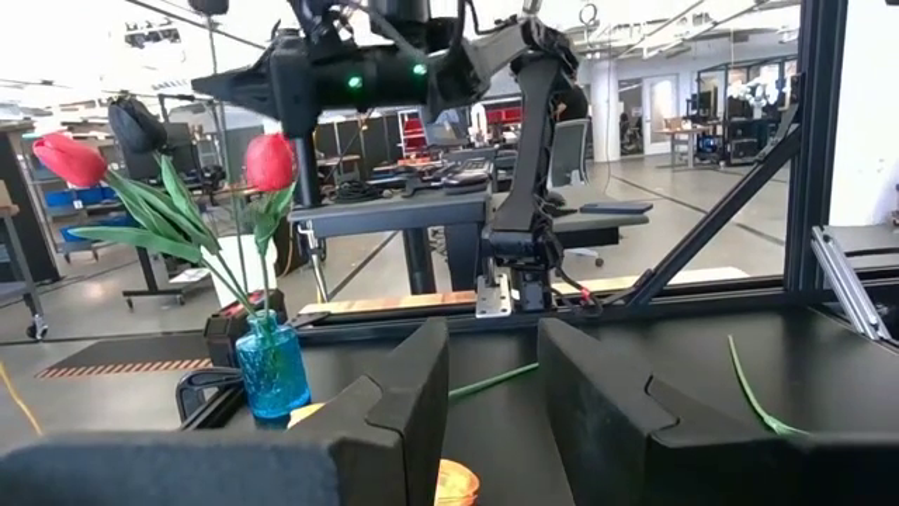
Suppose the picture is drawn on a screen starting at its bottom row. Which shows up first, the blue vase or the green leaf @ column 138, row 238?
The blue vase.
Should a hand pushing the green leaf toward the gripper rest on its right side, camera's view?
No.
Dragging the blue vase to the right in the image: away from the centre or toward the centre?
Toward the centre.
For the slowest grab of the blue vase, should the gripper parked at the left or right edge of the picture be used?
Right.
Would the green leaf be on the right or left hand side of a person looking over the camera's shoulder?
Left.
